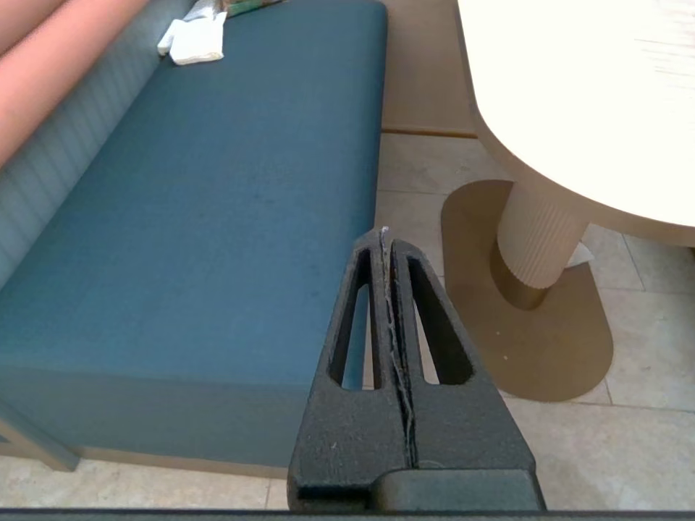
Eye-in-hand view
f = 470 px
[request] Tell me how far into the scene point (33, 40) sits, measured from the camera. In cm, please. Return JSON.
[reply] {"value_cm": 64.7}
[request] How far into the scene is point (569, 83), counting from the camera (cm)? Return JSON.
[reply] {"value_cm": 46.7}
[request] Camera distance of point (677, 401) (cm)? Return JSON.
[reply] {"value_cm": 111.5}
[request] Work out how far point (278, 75) is from the camera's viewpoint. In cm, please. Return JSON.
[reply] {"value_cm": 105.9}
[request] Point (583, 464): more than 60 cm from the lens or not? Return JSON.
[reply] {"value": true}
[request] What's the z-distance of point (255, 122) from the camera (cm)? Return JSON.
[reply] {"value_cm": 93.7}
